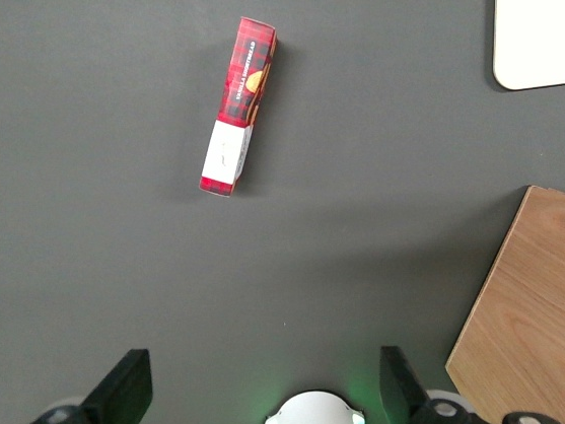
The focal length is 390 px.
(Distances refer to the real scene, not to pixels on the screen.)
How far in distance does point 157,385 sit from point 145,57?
55.6 centimetres

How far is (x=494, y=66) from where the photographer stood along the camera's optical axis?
55.5 centimetres

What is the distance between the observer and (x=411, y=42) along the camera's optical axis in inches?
21.58

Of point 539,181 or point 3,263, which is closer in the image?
point 539,181

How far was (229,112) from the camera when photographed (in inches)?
18.95

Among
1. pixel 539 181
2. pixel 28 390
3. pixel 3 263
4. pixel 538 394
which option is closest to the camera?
pixel 538 394

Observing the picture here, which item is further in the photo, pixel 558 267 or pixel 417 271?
pixel 417 271

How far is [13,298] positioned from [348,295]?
56.1cm

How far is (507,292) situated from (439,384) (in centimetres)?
24.3

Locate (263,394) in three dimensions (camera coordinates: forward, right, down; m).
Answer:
(0.715, -0.036, 0.337)

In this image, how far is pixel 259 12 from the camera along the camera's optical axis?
0.540 m

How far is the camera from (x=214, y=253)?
0.637m

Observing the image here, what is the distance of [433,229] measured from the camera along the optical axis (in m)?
0.624

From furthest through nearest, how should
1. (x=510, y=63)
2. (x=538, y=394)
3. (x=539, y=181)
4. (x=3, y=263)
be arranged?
(x=3, y=263) > (x=539, y=181) > (x=510, y=63) > (x=538, y=394)

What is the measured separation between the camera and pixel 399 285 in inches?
25.67

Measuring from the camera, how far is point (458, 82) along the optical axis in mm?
563

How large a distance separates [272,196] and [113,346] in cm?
39.1

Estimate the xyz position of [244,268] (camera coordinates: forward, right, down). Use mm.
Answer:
(644, -61, 93)

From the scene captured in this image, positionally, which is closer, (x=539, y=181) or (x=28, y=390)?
(x=539, y=181)

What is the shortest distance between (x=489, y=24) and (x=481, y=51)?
34mm

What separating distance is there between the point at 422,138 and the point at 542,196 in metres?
0.194

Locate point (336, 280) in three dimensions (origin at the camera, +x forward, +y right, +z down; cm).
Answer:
(64.9, 8.9, 11.4)

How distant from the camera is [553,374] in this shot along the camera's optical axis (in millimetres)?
462
